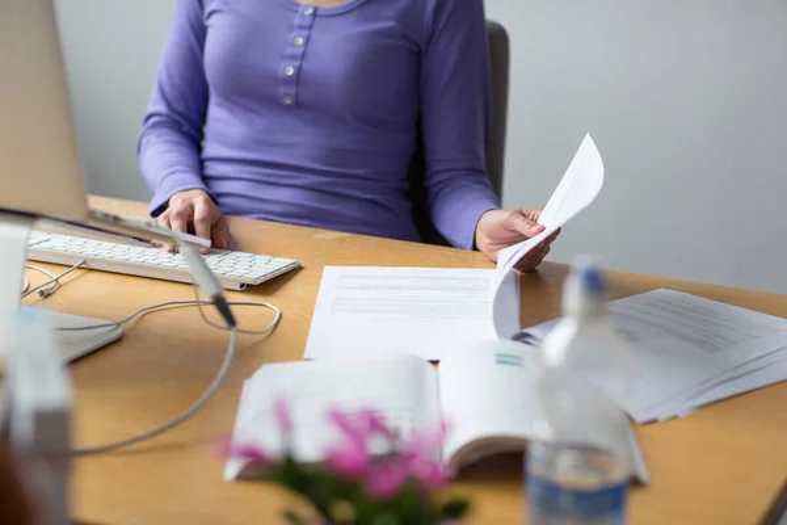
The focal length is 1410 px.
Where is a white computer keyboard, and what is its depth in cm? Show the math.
Position in the image: (154, 260)
Opposite edges: (28, 247), (298, 265)
Span in pixels = √((298 - 28)² + (265 - 247)²) = 271 px
Actual span ≈ 27.5 cm
Depth = focal length · actual span / span in pixels = 1410 · 27.5 / 271 = 143.1 cm
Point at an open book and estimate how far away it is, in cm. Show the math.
Position in the image: (402, 399)
Opposite edges: (240, 407), (630, 435)
Span in pixels = √((630 - 240)² + (435 - 407)²) = 391 px
Actual span ≈ 31.0 cm
Depth = focal length · actual span / span in pixels = 1410 · 31.0 / 391 = 111.8 cm
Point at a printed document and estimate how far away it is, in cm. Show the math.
Position in the image: (438, 290)
Opposite edges: (304, 356), (601, 185)
Span in pixels = √((601 - 304)² + (356 - 185)²) = 343 px
Actual span ≈ 32.3 cm
Depth = focal length · actual span / span in pixels = 1410 · 32.3 / 343 = 132.8 cm
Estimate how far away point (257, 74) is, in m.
1.70
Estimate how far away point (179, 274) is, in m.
1.40
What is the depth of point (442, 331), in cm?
128.2
